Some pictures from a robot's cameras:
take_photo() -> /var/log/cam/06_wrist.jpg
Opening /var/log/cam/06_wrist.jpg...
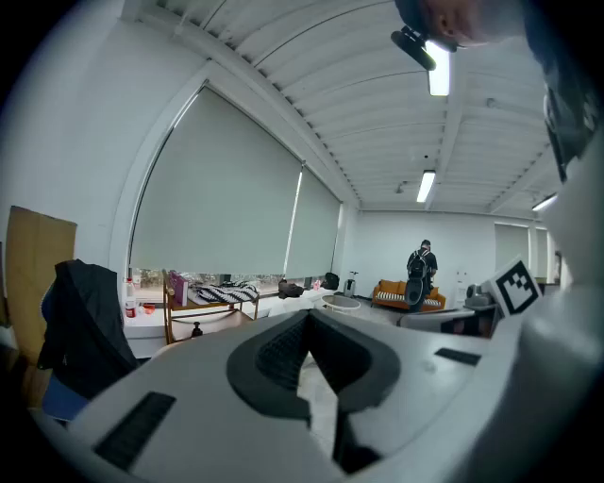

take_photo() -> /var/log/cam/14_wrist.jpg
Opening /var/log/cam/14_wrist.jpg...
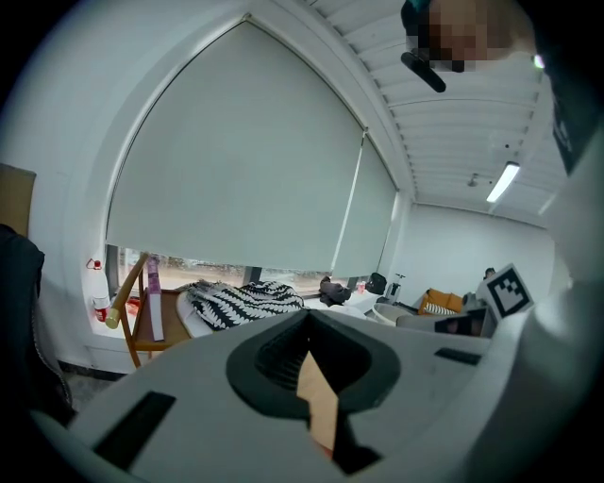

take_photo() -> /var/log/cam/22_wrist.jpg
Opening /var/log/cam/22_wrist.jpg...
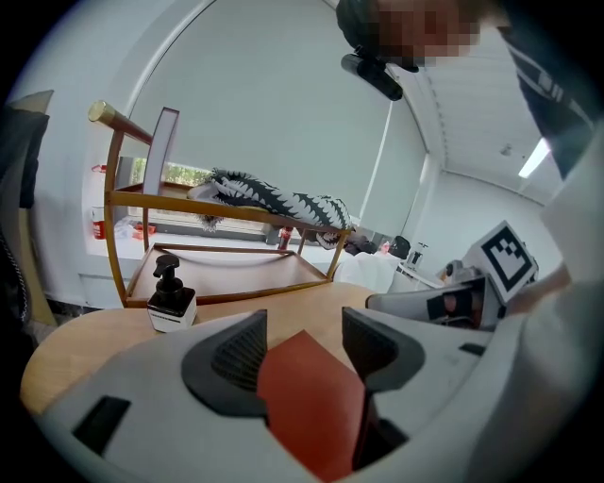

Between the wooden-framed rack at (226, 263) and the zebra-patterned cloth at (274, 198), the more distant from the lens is the wooden-framed rack.
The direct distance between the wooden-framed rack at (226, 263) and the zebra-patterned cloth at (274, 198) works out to 0.38 m.
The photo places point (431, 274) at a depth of 1.40 m.
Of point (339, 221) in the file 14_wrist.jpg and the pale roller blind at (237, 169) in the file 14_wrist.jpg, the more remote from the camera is point (339, 221) in the file 14_wrist.jpg.
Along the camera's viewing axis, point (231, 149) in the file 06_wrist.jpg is 1.23 m out.
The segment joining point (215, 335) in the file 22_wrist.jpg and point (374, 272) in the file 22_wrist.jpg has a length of 1.24 m.
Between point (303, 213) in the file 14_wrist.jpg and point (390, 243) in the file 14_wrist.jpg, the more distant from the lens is point (390, 243) in the file 14_wrist.jpg.
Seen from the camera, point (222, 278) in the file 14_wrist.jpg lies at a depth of 0.99 m.
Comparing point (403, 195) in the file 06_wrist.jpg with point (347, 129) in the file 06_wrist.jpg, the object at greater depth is point (403, 195) in the file 06_wrist.jpg.
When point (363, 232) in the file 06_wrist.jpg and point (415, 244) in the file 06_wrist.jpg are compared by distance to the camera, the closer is point (415, 244) in the file 06_wrist.jpg.
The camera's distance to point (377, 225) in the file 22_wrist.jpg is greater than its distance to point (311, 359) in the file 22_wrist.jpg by 1.45 m.
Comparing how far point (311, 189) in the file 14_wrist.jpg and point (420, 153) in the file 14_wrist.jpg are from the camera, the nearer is point (311, 189) in the file 14_wrist.jpg.
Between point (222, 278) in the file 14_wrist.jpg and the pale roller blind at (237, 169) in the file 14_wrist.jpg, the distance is 0.79 m.
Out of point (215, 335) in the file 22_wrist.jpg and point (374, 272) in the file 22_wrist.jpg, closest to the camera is point (215, 335) in the file 22_wrist.jpg.
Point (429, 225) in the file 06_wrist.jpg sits 3.08 m from the camera.
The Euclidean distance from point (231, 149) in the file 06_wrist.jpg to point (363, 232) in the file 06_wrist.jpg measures 3.88 m.
